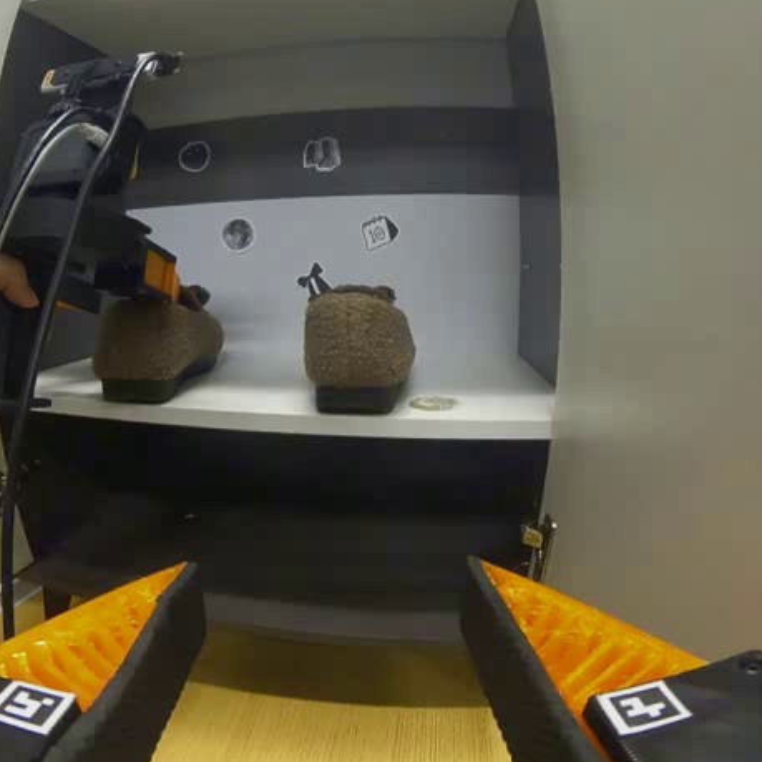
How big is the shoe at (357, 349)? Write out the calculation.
True size ≈ 7.6 cm
Edges: (306, 349), (414, 349)
Size in pixels = 414 - 306 = 108 px
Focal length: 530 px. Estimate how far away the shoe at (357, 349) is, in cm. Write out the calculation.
Depth = focal length * true size / size in pixels = 530 * 7.6 / 108 = 37.3 cm
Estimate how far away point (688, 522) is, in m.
0.160
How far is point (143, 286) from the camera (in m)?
0.358
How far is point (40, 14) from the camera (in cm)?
38.2
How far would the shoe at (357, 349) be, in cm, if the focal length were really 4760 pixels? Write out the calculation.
Depth = focal length * true size / size in pixels = 4760 * 7.6 / 108 = 335.0 cm
